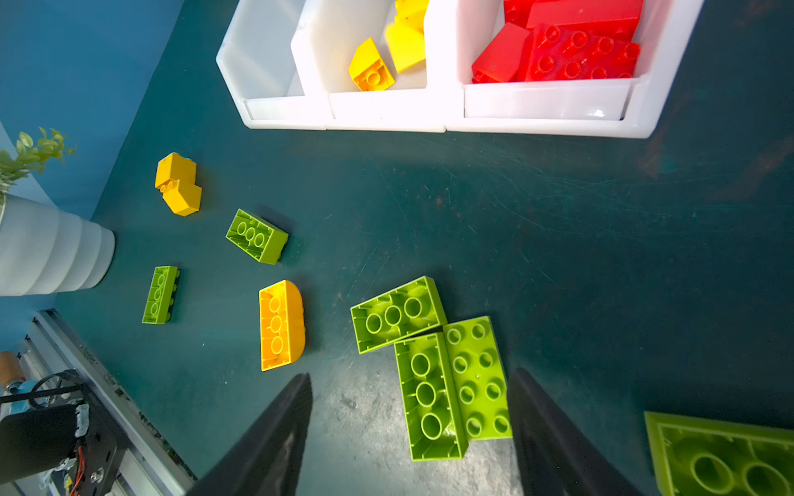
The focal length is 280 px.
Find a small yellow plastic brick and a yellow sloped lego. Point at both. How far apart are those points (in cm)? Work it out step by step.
Small yellow plastic brick: at (370, 75), depth: about 25.9 cm
Yellow sloped lego: at (282, 327), depth: about 23.8 cm
Offset in the image plane: about 22.5 cm
Depth offset = 25.9 - 23.8 = 2.1 cm
Distance = sqrt(offset in the image plane^2 + depth offset^2) = sqrt(22.5^2 + 2.1^2) = 22.6 cm
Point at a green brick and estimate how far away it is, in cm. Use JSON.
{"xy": [436, 438], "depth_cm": 16.6}
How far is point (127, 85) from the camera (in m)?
0.539
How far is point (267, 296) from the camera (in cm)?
25.7
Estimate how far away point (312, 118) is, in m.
0.265
